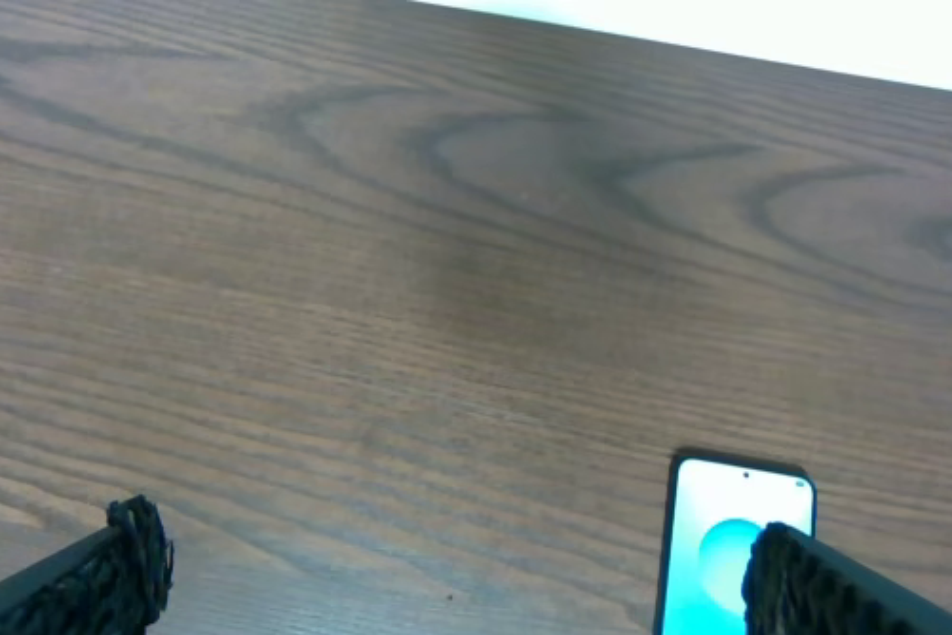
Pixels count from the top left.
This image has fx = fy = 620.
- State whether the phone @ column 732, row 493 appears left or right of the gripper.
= right
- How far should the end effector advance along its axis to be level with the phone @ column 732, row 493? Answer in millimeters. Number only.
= 183
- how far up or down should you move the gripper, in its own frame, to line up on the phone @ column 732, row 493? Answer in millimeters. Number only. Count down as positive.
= 140
